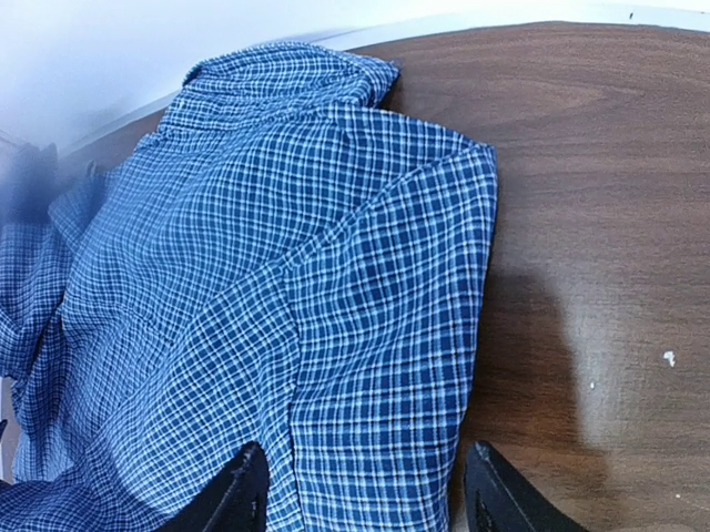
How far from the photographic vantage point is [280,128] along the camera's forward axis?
169 millimetres

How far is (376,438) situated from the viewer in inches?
4.31

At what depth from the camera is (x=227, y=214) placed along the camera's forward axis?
18.2cm

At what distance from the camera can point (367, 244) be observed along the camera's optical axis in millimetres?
143

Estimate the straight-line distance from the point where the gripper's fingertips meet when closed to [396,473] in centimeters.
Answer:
1.8

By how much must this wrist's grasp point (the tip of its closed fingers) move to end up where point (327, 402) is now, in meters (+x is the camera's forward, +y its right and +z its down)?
(0.033, -0.013, -0.006)

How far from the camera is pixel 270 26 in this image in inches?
9.11

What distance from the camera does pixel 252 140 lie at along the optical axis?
0.577 feet

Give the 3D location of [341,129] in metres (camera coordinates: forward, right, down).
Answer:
(0.155, -0.008, -0.058)

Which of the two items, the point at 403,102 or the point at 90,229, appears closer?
the point at 403,102

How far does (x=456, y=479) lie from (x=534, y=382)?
0.156ft

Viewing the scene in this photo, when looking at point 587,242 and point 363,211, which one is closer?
point 587,242

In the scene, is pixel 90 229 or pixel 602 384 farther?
pixel 90 229

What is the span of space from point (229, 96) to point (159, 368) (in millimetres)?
179

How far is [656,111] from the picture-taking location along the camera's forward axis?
0.120 meters

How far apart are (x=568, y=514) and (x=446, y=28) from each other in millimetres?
246

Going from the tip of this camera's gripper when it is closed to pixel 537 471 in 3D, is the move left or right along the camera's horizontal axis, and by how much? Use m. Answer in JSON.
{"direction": "right", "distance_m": 0.064}

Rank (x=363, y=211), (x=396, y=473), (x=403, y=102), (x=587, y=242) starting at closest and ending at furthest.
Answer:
(x=396, y=473) → (x=587, y=242) → (x=363, y=211) → (x=403, y=102)

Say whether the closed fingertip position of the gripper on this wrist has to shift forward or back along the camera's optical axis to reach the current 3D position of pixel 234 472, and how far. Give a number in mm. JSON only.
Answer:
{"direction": "back", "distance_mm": 18}

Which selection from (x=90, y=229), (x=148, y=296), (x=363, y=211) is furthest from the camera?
(x=90, y=229)

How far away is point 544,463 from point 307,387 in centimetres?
9.4

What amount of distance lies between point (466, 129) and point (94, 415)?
1.021 feet

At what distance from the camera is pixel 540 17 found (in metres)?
0.158

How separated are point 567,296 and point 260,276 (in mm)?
132

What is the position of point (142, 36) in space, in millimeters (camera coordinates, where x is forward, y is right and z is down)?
(242, -185, -194)

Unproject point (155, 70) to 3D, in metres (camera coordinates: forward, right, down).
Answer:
(0.289, -0.194, -0.184)

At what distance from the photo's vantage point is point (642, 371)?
0.105m
